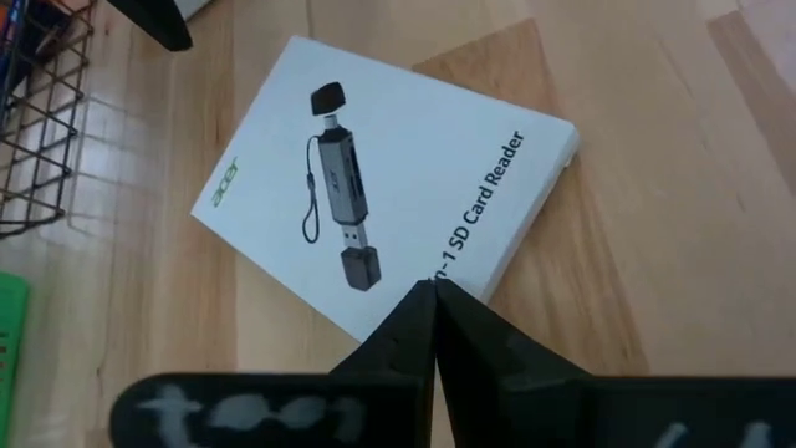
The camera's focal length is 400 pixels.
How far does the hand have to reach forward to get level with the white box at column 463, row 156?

2.4 cm.

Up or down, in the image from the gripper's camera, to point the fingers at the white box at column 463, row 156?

Up.

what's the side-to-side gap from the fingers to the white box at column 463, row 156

Right 0.8 cm.

